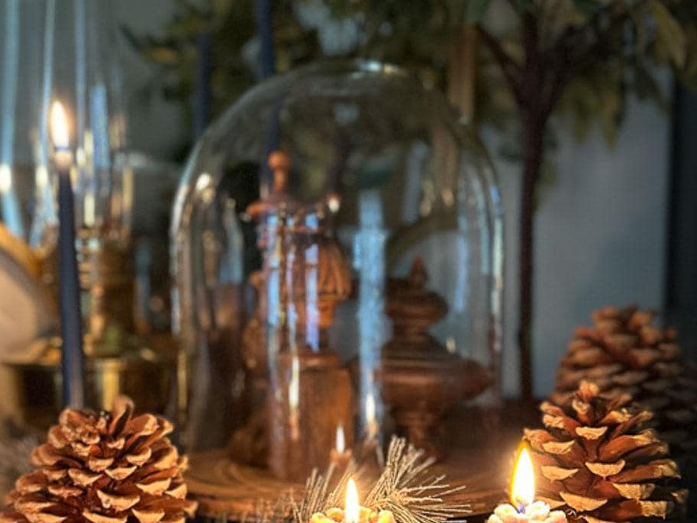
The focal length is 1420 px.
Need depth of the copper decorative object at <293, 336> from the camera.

79.9 centimeters from the camera.

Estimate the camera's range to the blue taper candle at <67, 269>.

About 75.0 centimeters.

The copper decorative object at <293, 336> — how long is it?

17.9 centimeters, roughly.

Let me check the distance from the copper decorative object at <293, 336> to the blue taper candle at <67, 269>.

My estimate is 13.5 centimeters.

